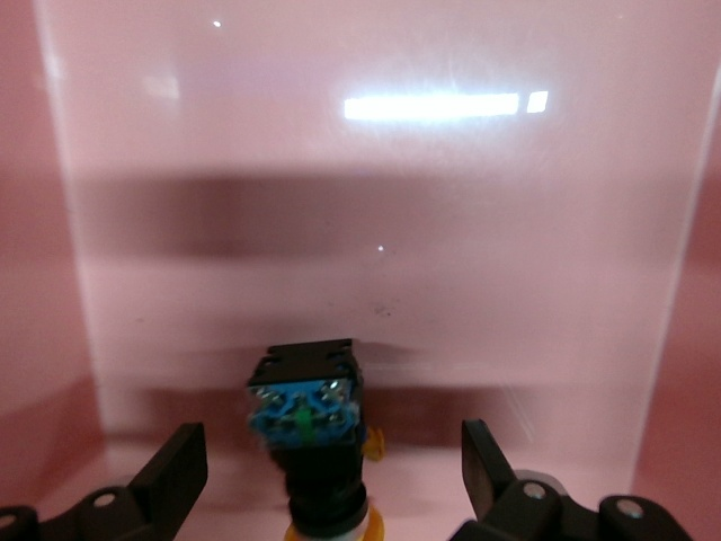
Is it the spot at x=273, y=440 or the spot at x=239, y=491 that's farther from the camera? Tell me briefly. The spot at x=239, y=491 is the more distant one.
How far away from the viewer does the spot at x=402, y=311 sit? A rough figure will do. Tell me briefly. Looks like 17 centimeters.
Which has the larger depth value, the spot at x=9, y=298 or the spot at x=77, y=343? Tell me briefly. Probably the spot at x=77, y=343.
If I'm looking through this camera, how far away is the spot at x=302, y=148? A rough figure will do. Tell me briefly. Around 15 centimeters.
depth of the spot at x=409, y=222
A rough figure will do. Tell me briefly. Somewhere near 16 centimeters.
